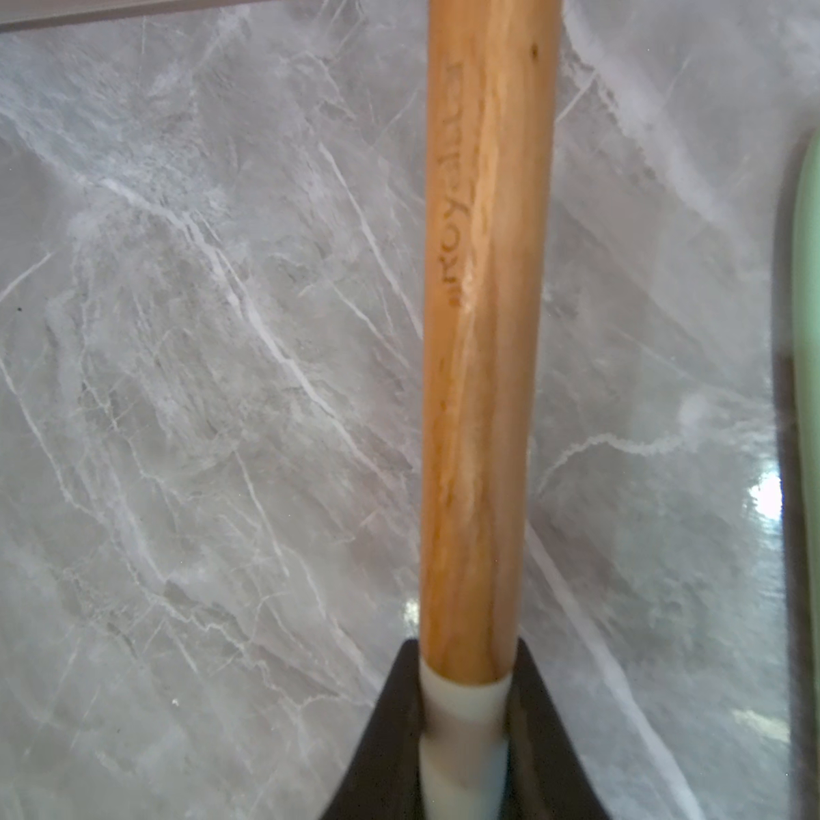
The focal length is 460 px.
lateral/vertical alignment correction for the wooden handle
0.3 cm right and 10.1 cm up.
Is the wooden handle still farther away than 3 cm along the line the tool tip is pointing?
No.
